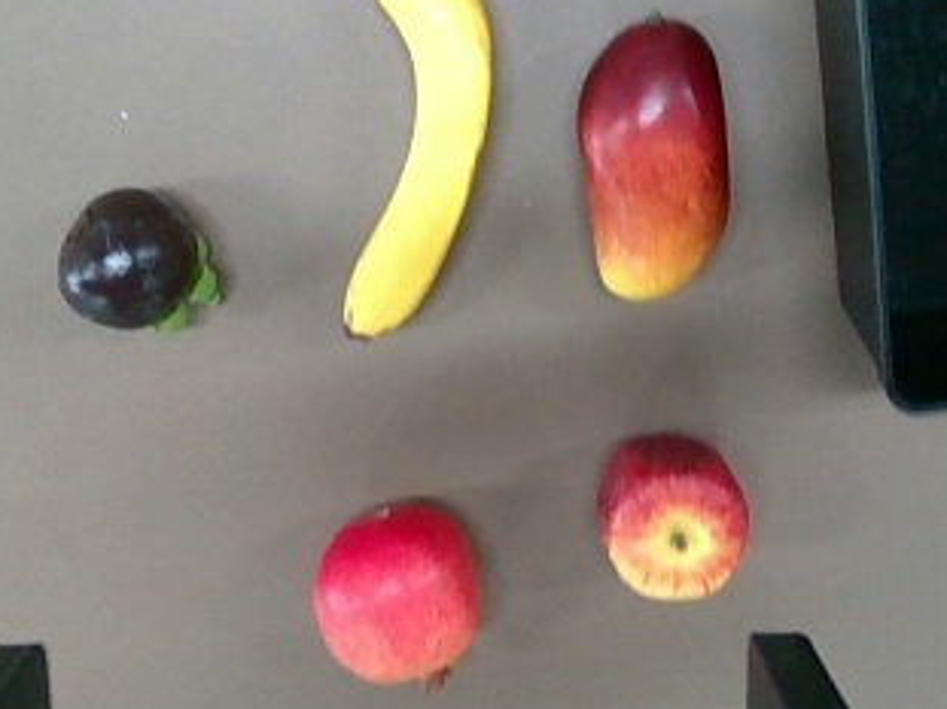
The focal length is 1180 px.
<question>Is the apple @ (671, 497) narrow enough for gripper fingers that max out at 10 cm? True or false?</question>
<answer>True.</answer>
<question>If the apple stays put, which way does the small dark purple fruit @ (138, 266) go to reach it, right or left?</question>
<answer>right</answer>
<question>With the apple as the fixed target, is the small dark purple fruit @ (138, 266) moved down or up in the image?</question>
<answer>down</answer>
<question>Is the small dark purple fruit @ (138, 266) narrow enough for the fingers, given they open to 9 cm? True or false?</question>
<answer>True.</answer>
